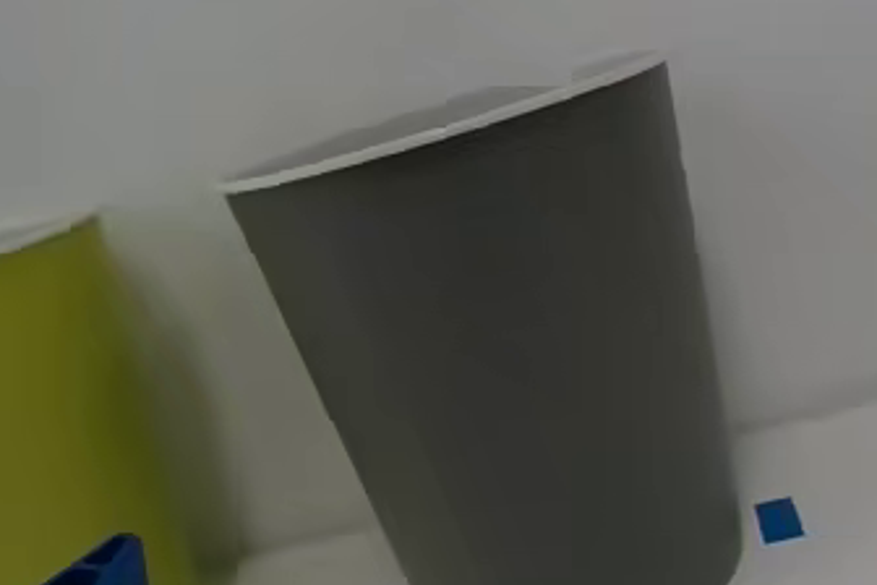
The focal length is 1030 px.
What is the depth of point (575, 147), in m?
0.368
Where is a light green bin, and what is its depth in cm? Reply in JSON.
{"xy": [22, 437], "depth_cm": 44.1}
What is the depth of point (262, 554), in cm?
61.7
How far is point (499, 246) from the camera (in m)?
0.366
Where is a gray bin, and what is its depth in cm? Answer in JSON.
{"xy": [499, 364], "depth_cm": 38.1}
